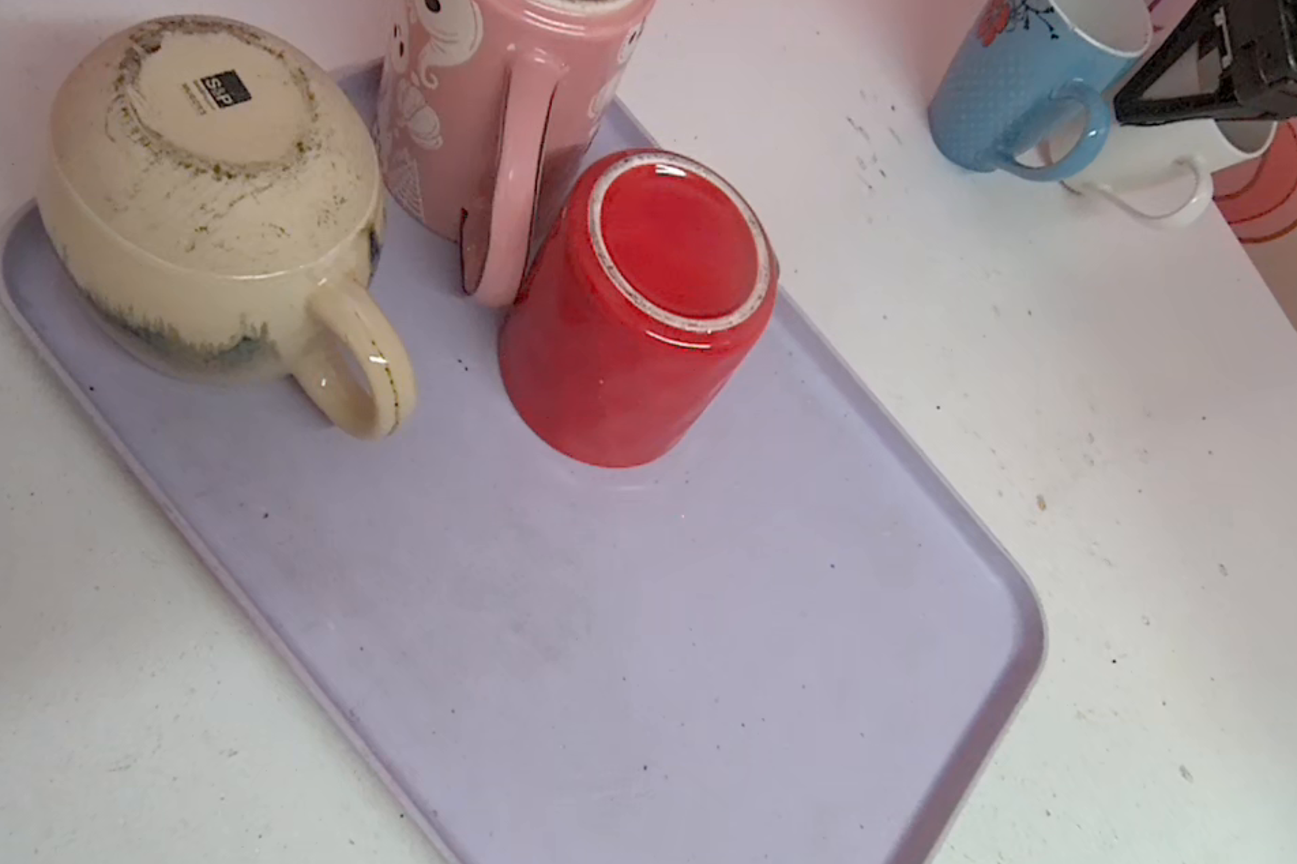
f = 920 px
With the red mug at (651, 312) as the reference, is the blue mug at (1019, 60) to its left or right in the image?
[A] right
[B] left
[A]
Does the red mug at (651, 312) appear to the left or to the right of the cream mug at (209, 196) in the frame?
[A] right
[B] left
[A]
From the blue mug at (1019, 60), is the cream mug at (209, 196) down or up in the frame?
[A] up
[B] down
[B]
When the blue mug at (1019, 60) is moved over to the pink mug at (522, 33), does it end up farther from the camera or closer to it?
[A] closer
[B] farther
[A]
